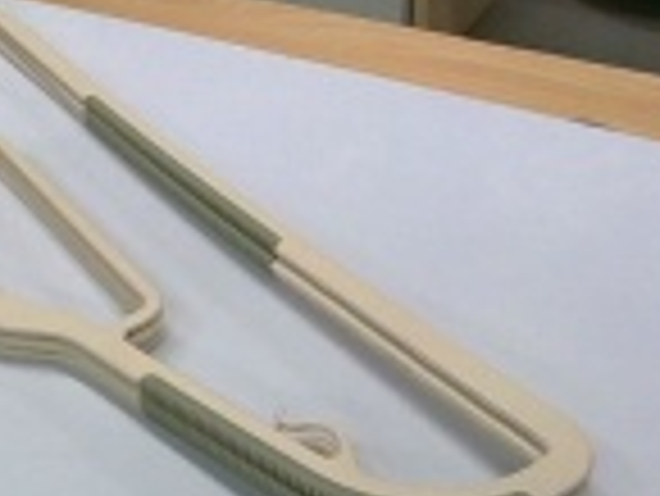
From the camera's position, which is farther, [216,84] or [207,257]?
[216,84]

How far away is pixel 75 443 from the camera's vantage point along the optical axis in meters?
0.315

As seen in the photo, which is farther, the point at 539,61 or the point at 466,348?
the point at 539,61

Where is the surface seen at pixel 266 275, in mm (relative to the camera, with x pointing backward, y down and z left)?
(-380, 10, 25)

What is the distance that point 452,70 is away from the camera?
21.57 inches

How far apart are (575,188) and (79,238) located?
202mm

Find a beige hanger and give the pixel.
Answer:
[198,279]

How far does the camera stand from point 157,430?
32.1 cm

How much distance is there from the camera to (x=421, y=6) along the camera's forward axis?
5.416 feet

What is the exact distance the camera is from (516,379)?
34.0 centimetres

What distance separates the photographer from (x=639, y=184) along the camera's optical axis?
427 mm

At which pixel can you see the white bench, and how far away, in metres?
(607, 257), 0.389 metres

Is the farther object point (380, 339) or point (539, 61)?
point (539, 61)

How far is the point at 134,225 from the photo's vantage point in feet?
1.333

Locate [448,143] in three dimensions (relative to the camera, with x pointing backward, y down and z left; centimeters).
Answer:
(-45.1, -4.7, -5.1)

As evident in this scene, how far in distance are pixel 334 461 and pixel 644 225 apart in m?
0.174

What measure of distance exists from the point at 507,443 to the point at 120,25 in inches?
13.80

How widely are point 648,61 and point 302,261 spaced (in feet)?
4.971

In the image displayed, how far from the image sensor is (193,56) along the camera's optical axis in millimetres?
521
